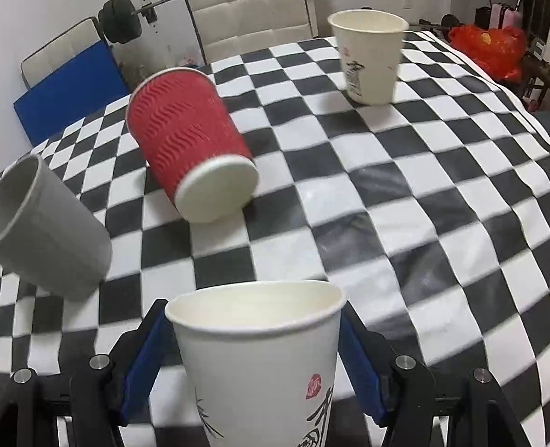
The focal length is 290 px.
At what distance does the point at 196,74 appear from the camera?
0.207 metres

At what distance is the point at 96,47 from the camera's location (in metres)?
0.751

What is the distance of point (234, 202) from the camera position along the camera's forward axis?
0.205m

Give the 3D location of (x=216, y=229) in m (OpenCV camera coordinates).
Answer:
(-0.044, 0.005, 0.213)

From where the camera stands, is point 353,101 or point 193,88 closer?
point 193,88

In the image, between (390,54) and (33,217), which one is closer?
(33,217)

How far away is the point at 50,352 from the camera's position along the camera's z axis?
0.555 ft

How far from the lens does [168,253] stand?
207 millimetres

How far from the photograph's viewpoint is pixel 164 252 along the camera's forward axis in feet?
0.682

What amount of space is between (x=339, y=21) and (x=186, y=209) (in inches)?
9.02

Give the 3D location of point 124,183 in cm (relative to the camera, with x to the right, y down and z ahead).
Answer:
(-15.1, -4.1, 25.8)

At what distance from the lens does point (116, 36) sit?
1.207 metres

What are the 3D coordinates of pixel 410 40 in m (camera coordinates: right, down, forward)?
(0.228, -0.298, 0.358)

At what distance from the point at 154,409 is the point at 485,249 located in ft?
0.851

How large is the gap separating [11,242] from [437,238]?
0.286 m

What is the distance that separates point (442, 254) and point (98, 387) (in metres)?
0.206

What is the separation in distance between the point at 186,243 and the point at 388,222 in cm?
15.1

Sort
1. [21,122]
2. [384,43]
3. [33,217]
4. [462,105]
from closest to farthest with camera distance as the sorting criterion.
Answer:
[33,217] < [384,43] < [462,105] < [21,122]

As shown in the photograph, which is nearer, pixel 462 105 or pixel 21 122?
pixel 462 105

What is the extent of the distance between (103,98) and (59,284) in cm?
99.2

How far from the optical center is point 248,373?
0.073 metres

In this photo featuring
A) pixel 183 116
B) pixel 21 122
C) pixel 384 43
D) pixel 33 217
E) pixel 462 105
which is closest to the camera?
pixel 33 217

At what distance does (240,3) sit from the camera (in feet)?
2.486
